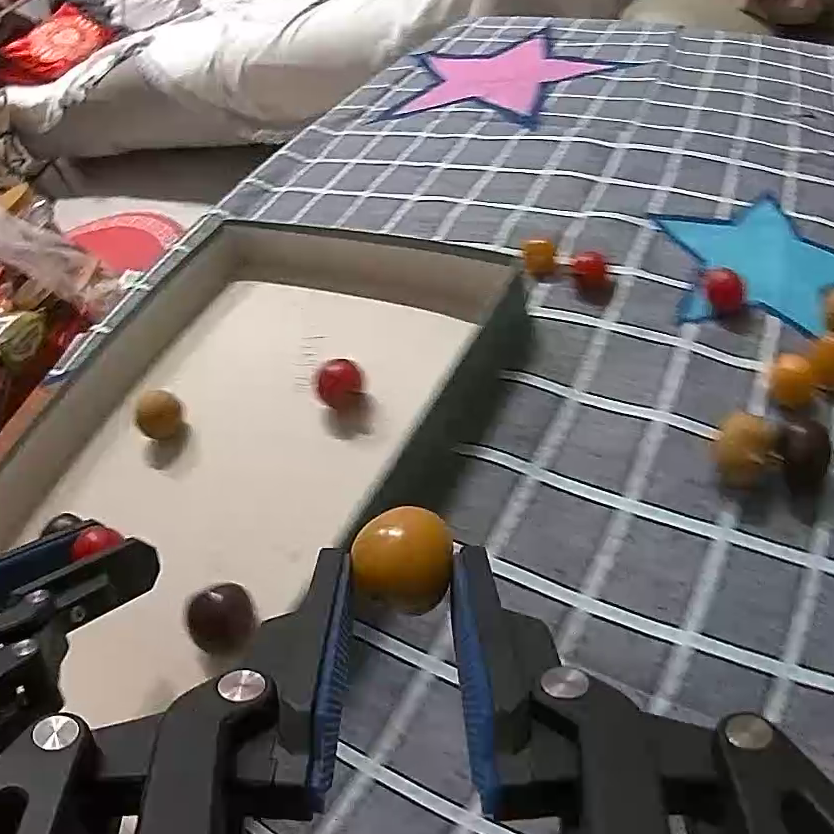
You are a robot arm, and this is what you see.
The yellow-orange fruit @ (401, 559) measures 2 centimeters across.
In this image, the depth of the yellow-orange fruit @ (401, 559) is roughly 11 centimeters.
